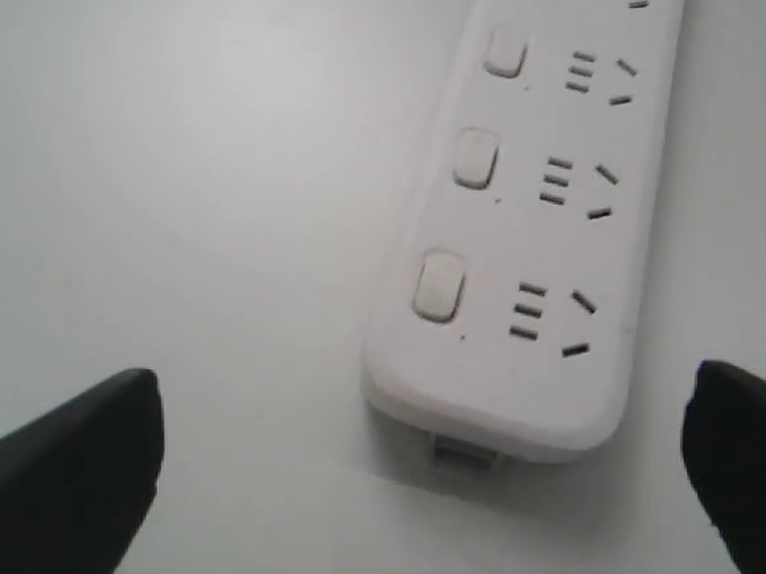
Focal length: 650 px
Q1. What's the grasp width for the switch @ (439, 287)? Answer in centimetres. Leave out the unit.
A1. 1.1

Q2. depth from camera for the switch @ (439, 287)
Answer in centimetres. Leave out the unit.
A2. 16.8

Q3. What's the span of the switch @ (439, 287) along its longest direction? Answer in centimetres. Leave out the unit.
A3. 1.9

